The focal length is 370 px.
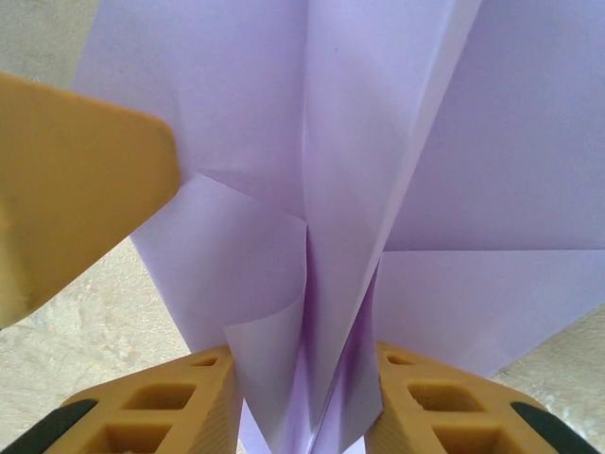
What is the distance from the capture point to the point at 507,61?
0.083 metres

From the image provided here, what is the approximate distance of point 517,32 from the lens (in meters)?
0.082

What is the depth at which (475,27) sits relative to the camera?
84 millimetres

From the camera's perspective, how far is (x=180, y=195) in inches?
3.11

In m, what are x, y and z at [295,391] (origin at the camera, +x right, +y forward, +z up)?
(-0.001, 0.094, -0.042)

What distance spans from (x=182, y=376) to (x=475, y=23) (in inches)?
3.88

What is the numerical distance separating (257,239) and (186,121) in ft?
0.096

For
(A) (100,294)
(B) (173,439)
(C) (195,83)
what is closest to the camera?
(B) (173,439)

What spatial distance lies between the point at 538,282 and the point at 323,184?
0.054 meters

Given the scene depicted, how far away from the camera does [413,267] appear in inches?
3.45

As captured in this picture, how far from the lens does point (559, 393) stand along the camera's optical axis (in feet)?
0.305

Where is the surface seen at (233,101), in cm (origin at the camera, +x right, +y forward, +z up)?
(-1.4, 7.7, 2.6)

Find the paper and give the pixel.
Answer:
(359, 142)

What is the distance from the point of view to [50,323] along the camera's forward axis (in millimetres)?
153

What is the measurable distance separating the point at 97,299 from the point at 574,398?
0.506ft

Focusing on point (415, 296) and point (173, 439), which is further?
point (415, 296)

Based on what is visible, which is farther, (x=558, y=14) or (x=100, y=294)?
(x=100, y=294)

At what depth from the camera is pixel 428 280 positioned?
3.45 inches
